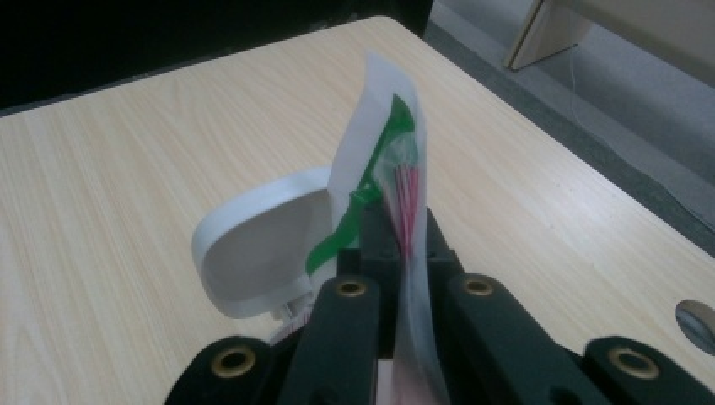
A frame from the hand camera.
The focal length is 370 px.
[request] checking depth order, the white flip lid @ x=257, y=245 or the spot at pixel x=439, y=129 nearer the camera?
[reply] white flip lid @ x=257, y=245
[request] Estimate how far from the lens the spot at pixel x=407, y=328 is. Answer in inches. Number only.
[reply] 3.0
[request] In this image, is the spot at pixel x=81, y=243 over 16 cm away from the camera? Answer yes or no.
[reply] Yes.
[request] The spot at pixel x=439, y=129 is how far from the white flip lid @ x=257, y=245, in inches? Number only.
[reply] 13.1
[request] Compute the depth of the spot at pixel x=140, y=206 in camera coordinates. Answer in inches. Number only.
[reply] 12.8
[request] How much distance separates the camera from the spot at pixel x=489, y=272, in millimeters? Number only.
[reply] 323
